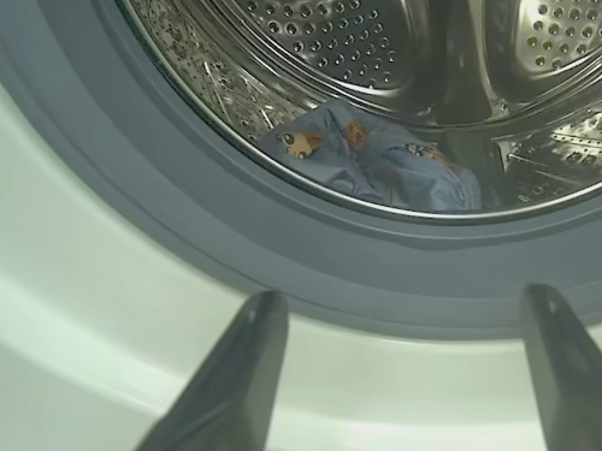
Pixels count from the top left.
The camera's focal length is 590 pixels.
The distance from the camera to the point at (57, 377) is 27.8 centimeters.
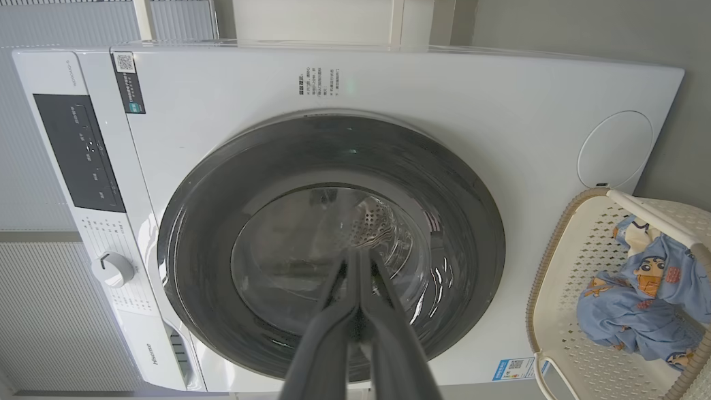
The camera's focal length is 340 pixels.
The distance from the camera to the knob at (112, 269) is 46.5 centimeters.
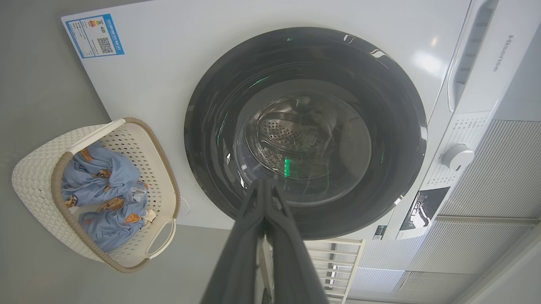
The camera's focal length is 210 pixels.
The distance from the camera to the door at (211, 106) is 37.6 centimeters.
